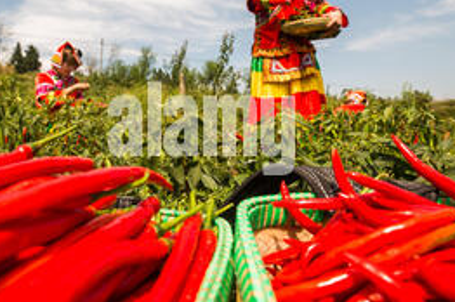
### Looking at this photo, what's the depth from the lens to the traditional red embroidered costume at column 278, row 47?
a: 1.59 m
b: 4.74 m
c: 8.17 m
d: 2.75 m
d: 2.75 m

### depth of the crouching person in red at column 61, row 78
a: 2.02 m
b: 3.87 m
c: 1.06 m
b: 3.87 m

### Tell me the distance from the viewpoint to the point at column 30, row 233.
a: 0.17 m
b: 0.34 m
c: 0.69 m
c: 0.69 m

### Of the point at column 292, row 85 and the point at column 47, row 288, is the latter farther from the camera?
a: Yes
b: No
b: No

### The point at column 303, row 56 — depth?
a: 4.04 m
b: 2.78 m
b: 2.78 m

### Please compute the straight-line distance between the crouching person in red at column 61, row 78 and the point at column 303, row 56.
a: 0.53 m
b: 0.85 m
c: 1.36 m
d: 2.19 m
d: 2.19 m

